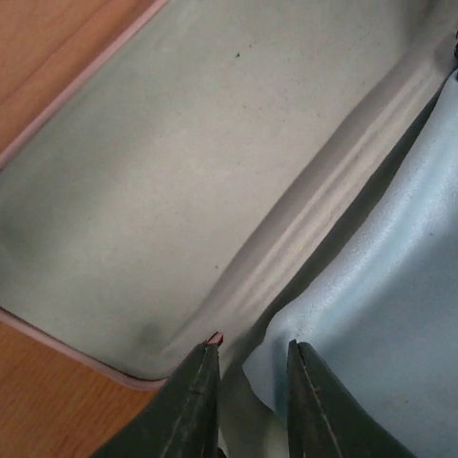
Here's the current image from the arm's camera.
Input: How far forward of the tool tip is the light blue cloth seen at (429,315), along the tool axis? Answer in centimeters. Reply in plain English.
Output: Something like 1.3 cm.
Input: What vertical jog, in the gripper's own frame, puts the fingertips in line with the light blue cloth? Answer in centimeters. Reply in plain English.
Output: 0.6 cm up relative to the gripper axis.
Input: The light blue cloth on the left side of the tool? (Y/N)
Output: N.
